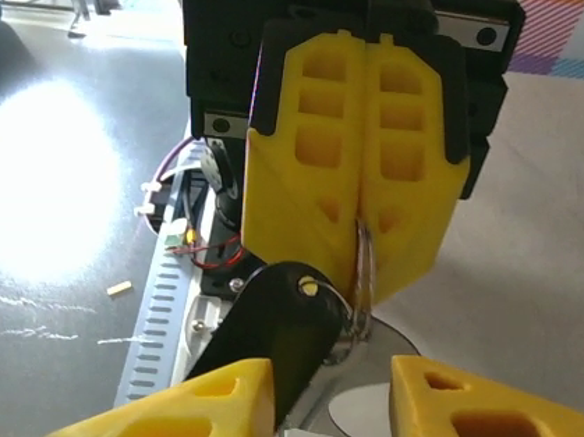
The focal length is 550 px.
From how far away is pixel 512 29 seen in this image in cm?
15.9

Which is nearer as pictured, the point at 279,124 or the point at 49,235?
the point at 279,124

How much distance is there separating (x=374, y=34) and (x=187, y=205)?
1.454ft

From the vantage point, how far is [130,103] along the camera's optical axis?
2.071 feet

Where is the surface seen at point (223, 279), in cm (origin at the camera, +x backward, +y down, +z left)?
(-50.5, 5.4, 6.1)

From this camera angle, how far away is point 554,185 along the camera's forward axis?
0.596 m

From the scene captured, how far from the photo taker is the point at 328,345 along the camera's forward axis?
0.345ft

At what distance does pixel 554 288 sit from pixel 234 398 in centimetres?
51.8

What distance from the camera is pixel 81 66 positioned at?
663 millimetres

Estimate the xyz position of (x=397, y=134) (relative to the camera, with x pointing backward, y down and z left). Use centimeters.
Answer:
(-12.1, -1.9, -2.4)

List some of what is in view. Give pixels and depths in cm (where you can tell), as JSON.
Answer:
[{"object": "black-headed key", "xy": [285, 331], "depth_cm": 10.7}, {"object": "thin keyring", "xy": [363, 265]}]

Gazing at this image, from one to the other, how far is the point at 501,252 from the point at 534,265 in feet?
0.113

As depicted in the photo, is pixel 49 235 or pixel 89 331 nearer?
pixel 89 331

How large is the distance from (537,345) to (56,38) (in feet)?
2.138

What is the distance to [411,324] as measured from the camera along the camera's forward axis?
49.7 centimetres

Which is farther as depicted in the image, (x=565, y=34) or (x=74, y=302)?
(x=565, y=34)

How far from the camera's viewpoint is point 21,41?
0.681 meters

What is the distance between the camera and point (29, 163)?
0.577 m
